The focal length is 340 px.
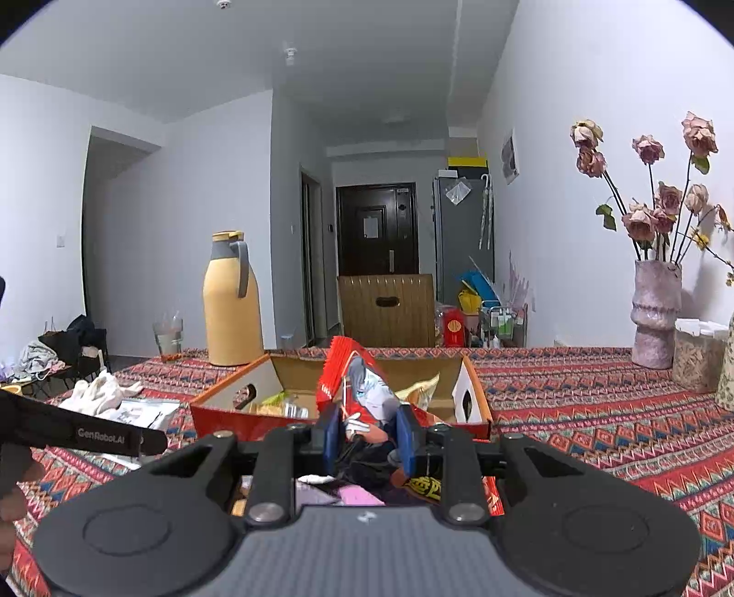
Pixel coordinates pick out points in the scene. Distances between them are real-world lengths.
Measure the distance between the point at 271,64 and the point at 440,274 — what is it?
251.9cm

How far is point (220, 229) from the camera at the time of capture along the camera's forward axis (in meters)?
2.90

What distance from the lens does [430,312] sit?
1.37 meters

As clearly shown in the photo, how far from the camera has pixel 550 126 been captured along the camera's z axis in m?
1.31

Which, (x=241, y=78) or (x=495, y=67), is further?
(x=241, y=78)

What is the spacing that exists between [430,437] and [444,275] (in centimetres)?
316.5

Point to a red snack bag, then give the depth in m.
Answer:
(355, 390), 0.139 m

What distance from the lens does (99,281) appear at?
10.500ft

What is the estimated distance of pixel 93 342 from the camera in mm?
1962

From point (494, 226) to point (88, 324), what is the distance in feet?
11.74

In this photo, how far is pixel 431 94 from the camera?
2.83 metres

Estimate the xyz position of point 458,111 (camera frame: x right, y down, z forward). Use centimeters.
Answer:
(96.0, -234.2, 299.9)

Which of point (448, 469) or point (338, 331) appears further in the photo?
point (338, 331)

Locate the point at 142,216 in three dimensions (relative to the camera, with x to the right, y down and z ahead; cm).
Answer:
(-245.3, -125.4, 296.5)

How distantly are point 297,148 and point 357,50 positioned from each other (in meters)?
1.46

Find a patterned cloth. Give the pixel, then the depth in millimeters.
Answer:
(597, 404), 450 millimeters

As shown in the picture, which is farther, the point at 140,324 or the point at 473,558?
the point at 140,324

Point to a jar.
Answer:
[697,354]

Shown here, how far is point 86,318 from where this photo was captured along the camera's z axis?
2.02 m

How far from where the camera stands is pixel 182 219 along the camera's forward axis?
2.92 meters
